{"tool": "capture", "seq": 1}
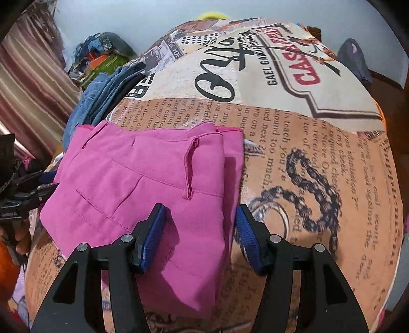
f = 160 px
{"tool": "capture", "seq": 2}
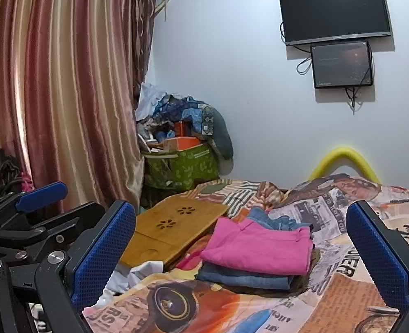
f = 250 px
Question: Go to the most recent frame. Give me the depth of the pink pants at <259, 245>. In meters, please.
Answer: 0.574 m

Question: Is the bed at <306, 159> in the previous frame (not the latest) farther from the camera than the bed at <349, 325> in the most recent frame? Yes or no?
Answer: no

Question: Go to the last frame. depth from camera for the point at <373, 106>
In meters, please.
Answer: 1.327 m

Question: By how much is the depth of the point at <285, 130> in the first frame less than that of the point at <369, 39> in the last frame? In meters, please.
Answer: 1.066 m

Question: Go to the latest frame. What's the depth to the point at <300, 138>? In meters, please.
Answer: 1.701 m

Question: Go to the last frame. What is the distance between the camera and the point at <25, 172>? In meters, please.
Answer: 1.405 m

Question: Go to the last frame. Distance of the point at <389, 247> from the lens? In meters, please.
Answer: 0.072 m

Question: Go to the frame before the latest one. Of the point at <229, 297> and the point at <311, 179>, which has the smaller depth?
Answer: the point at <229, 297>

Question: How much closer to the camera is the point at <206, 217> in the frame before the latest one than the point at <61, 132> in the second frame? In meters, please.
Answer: 1.449 m

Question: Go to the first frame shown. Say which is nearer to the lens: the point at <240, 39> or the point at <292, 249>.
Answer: the point at <292, 249>

